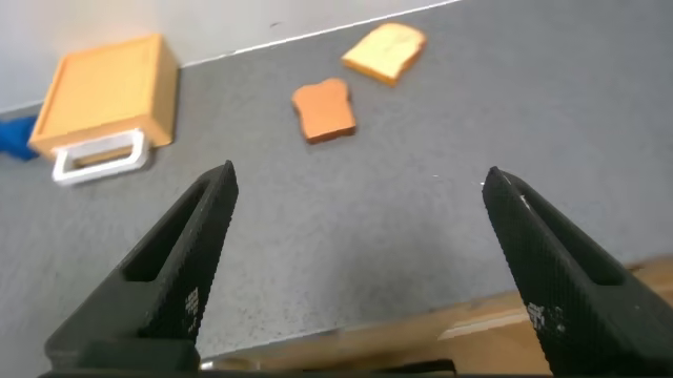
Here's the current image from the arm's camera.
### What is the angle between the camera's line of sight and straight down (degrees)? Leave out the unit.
31

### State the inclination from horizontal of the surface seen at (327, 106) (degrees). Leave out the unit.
2

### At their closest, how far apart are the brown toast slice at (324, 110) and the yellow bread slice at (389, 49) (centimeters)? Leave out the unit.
4.3

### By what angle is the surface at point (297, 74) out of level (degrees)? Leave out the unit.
0

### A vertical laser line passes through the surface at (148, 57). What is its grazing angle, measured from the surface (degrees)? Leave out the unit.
88

